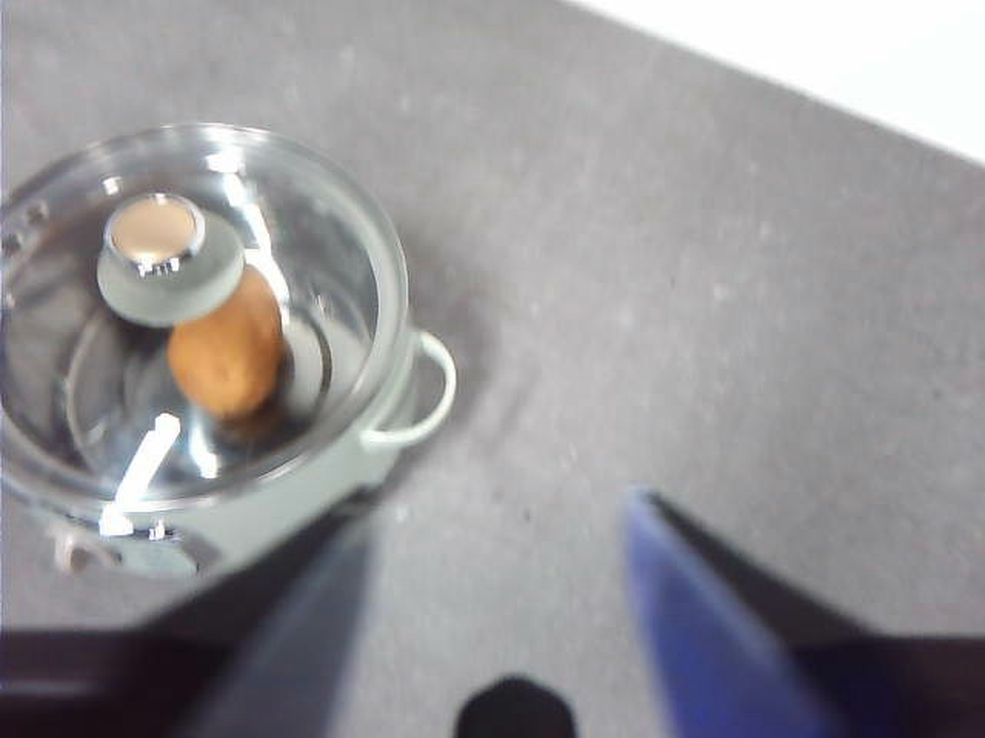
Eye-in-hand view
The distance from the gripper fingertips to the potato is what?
The potato lies roughly 0.315 metres from the fingertips.
